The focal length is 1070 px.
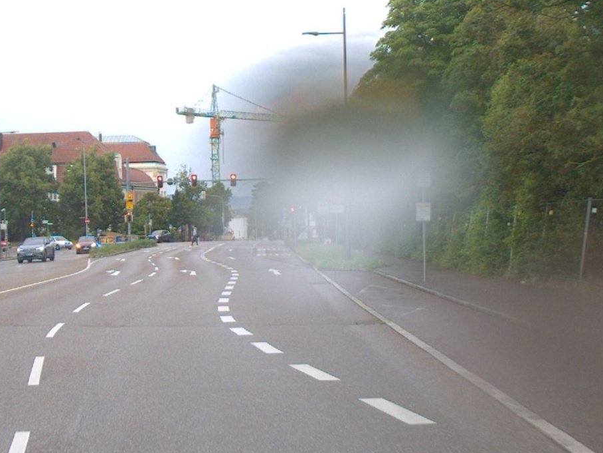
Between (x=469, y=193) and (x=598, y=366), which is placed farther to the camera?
(x=469, y=193)

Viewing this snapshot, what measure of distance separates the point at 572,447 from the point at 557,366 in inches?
180

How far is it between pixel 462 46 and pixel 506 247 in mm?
14876

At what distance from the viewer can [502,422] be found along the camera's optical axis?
9.11 meters

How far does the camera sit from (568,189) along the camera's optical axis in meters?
28.1

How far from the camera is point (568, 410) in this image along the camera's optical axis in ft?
31.1

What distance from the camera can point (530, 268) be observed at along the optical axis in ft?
91.3

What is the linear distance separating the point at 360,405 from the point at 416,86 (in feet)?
121

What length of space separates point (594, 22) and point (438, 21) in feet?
76.3

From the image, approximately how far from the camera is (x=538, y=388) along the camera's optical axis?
10.7 meters

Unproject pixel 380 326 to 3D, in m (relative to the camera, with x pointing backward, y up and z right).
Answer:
(-18.61, -1.65, 1.35)

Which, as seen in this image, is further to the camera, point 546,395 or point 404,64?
point 404,64

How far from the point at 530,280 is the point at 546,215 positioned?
1.88 m

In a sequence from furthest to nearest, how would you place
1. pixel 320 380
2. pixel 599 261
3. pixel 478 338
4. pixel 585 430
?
pixel 599 261 > pixel 478 338 > pixel 320 380 > pixel 585 430

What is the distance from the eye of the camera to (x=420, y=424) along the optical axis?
8.96 m

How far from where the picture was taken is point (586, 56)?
2246 cm

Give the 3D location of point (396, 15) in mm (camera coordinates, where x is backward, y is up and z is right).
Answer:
(-46992, 8715, 4088)

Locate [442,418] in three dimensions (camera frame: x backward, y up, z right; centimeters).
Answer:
(-928, -157, 121)

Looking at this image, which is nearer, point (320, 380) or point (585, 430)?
point (585, 430)

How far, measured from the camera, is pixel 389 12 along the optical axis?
4740cm

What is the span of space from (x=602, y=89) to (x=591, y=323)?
6805 mm

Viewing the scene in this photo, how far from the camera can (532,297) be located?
22.4 m

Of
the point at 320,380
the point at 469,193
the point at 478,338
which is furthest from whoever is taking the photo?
the point at 469,193
